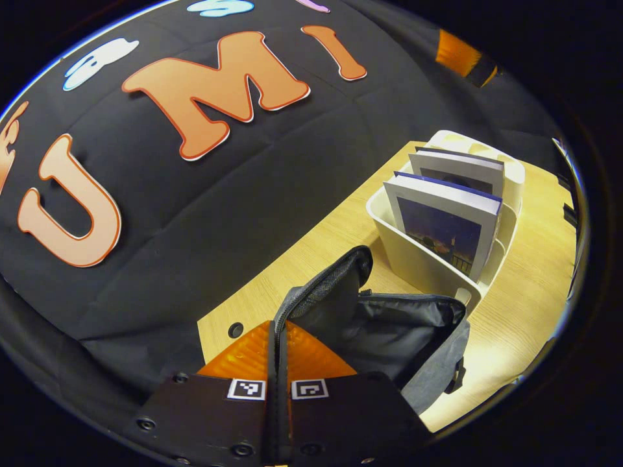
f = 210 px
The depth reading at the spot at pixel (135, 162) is 27.9 centimeters.
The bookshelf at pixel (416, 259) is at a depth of 29.9 centimeters.
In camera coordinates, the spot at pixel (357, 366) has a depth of 28.3 centimeters.
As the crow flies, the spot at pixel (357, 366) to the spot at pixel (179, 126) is 61.2 centimeters.
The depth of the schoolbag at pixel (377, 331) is 32.1 centimeters.
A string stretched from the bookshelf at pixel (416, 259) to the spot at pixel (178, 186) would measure 47.5 centimeters.
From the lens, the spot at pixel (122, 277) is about 34.8 centimeters away.
